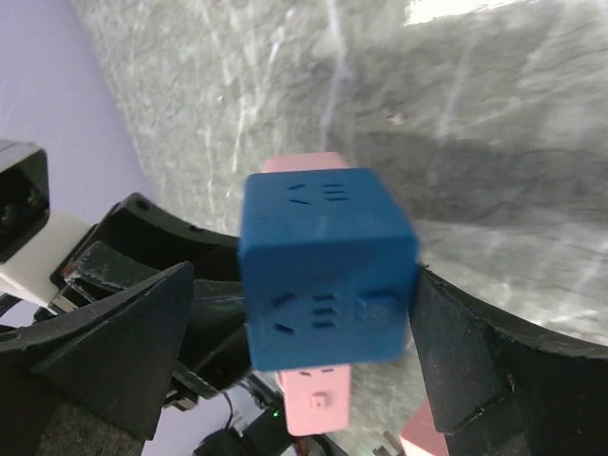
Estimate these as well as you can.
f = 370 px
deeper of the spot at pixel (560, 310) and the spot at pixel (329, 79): The spot at pixel (329, 79)
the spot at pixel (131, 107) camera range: 0.497 meters
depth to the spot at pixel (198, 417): 0.818 meters
